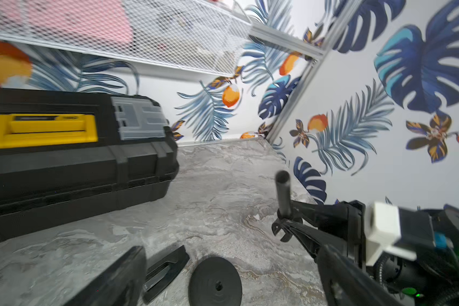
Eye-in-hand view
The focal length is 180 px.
1. How far must the jaws travel forward to reach the level of the round black base disc at pixel (x=214, y=287)?
The round black base disc at pixel (x=214, y=287): 15.7 cm.
2. How much do the fingers need to go left or right to get in line with the round black base disc at pixel (x=214, y=287)?
It comes to 3.9 cm to the left.
3. Find the gripper-frame vertical offset from the pointing axis to the round black base disc at pixel (x=214, y=287).
Roughly 31.4 cm down.
